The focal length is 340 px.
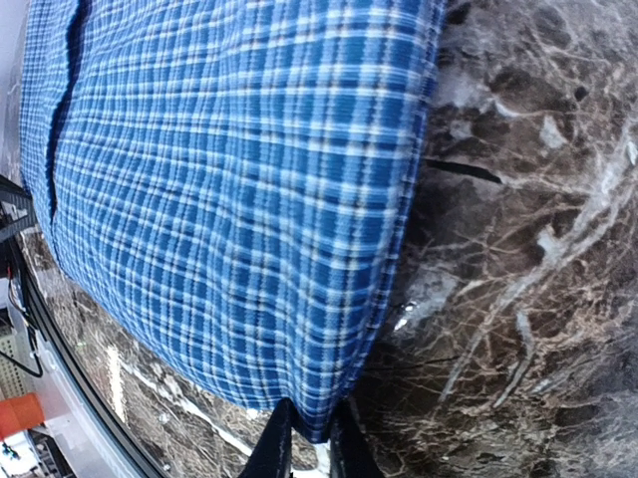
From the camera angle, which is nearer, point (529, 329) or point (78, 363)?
point (529, 329)

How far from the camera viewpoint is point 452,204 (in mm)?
71

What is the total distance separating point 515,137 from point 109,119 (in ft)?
0.402

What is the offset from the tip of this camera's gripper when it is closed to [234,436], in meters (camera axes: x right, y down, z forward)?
(-0.032, 0.031, 0.032)

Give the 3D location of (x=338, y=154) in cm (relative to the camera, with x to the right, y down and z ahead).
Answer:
(0.5, -1.4, 5.6)

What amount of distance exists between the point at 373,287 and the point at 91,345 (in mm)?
238

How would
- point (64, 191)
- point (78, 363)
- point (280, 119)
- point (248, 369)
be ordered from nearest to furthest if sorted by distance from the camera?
1. point (280, 119)
2. point (248, 369)
3. point (64, 191)
4. point (78, 363)

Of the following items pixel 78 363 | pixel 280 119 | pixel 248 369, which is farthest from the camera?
pixel 78 363

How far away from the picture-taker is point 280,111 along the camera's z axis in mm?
60

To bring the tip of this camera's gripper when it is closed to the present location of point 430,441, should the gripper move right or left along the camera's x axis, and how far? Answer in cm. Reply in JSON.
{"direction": "right", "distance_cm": 3.3}

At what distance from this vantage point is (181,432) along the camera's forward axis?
0.152 m

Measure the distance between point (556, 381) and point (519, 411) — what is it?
0.012m

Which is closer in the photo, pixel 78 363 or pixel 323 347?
pixel 323 347

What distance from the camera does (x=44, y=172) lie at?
4.78 inches

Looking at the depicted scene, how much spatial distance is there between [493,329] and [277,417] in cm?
5.5

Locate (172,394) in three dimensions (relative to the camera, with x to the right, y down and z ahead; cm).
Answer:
(-6.8, 7.7, 14.8)

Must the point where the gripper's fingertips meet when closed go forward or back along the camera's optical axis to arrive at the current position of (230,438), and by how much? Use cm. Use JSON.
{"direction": "forward", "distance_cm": 3.4}

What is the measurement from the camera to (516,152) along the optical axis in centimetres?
6.2

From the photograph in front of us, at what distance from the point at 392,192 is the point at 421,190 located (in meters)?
0.022

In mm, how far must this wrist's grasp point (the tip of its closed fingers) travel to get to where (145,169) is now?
89

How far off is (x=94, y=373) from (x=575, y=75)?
12.44 inches

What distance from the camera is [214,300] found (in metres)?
0.083

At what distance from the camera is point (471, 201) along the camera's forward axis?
69mm

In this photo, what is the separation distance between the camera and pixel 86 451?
0.314 meters

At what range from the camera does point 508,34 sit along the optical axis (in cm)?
5.7

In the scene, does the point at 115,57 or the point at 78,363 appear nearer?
the point at 115,57

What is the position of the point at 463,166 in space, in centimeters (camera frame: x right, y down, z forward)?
(3.3, -1.6, 6.9)
